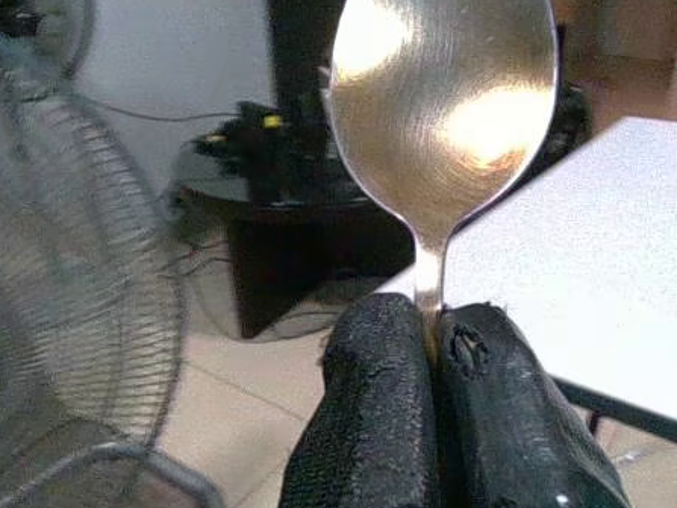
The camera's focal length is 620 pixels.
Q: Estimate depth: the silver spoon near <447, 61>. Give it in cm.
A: 11.3cm.
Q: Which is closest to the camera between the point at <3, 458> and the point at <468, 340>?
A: The point at <468, 340>.
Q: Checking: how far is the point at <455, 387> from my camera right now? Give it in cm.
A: 7.3cm.
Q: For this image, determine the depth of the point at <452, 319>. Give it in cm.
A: 8.6cm.
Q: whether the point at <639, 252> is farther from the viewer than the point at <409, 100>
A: Yes.
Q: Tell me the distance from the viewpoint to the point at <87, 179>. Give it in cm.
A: 42.0cm.
